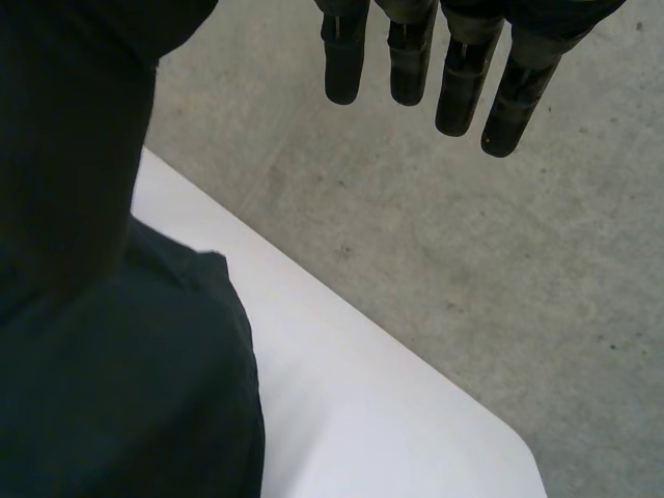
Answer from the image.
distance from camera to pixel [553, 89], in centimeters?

about 61.4 centimeters

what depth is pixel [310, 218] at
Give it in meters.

about 0.747 meters

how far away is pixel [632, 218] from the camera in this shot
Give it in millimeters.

about 608 millimeters

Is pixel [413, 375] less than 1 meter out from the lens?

yep

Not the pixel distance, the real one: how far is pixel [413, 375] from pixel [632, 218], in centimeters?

about 40.8 centimeters

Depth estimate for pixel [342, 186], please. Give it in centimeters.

about 72.2 centimeters

